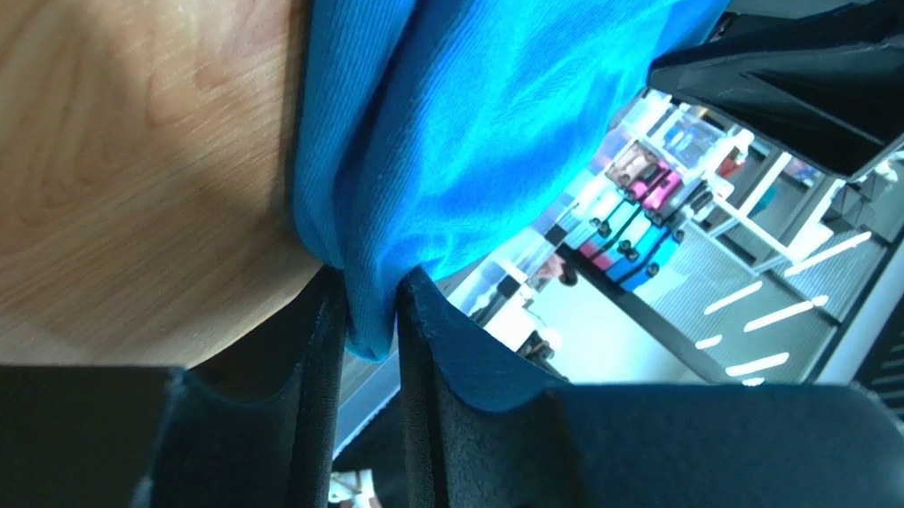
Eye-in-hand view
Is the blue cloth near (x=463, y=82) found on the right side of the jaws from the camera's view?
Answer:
yes
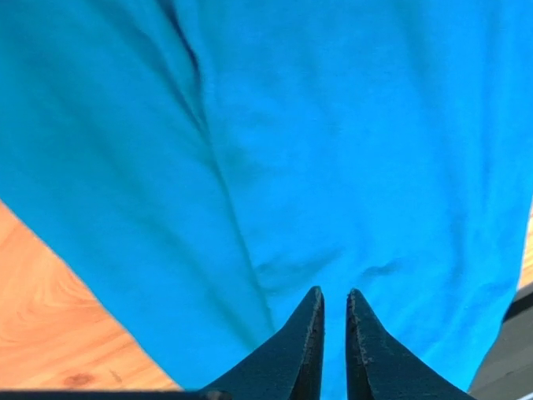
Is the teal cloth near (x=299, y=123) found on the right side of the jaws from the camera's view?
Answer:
no
